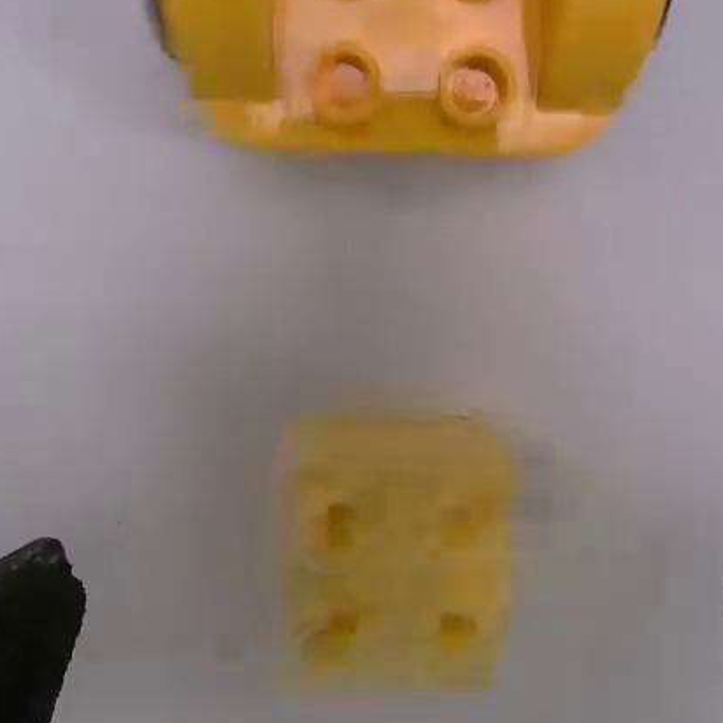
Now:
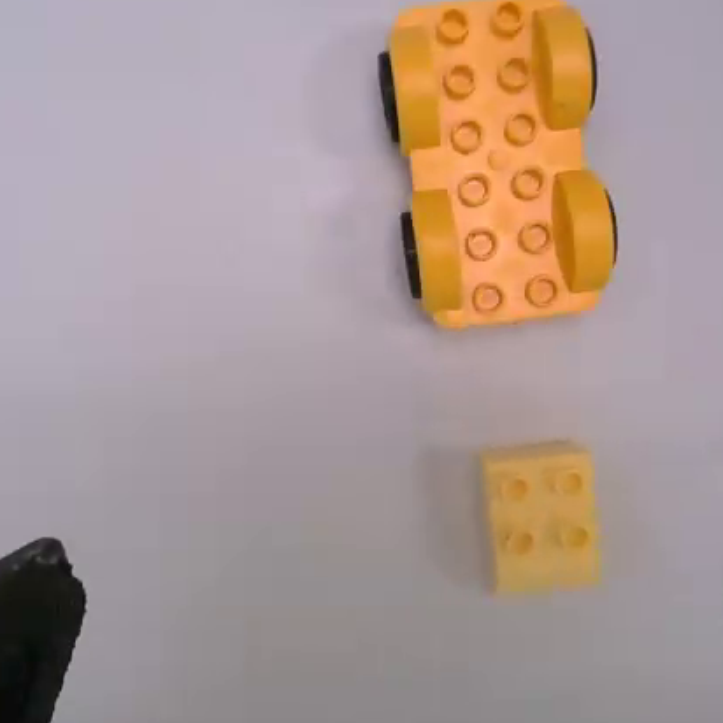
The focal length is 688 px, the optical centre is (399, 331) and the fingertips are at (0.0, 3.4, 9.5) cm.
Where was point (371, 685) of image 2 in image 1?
out of view
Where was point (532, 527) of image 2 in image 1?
[373, 594]
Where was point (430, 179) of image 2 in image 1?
out of view
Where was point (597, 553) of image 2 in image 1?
[497, 643]
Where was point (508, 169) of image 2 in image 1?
out of view
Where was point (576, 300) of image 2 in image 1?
[551, 130]
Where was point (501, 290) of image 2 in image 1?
[378, 70]
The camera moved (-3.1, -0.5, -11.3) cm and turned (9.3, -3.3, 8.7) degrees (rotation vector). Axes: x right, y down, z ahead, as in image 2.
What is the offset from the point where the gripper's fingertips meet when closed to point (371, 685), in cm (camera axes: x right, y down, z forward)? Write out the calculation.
In image 1: out of view, so can't triangulate
Estimated depth ≈ 22.6 cm
Right of the camera = (x − centre x) × depth / focal length = (371 − 399) × 22.6 / 688 = -0.9 cm
Down from the camera = (y − centre y) × depth / focal length = (685 − 331) × 22.6 / 688 = 11.6 cm
Offset = (right, down, depth) − fingertips = (-0.9, 11.6, 22.6) − (0.0, 3.4, 9.5) = (-0.9, 8.2, 13.1) cm
Between the fingers? no
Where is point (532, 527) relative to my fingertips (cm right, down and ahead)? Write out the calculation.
In image 1: (373, 594)
Lens distortion: small
Without the rotation = (373, 594) rotated by (-9.3, 3.3, -8.7) degrees = (464, 730)
Disparity in y = 730 − 527 = 203 px
Pixels from centre = 730 − 331 = 399 px
Depth = (focal length × move down − pixels from centre × move ahead) / disparity = (688 × (-0.5) − 399 × (-11.3)) / 203 = (-344 − (-4508.7)) / 203 = 4164.7 / 203 = 20.5 cm
Right of the camera = (x − centre x) × depth / focal length = (532 − 399) × 20.5 / 688 = 4.0 cm
Down from the camera = (y − centre y) × depth / focal length = (527 − 331) × 20.5 / 688 = 5.8 cm
Offset = (right, down, depth) − fingertips = (4.0, 5.8, 20.5) − (0.0, 3.4, 9.5) = (4.0, 2.4, 11.0) cm
Between the fingers? no
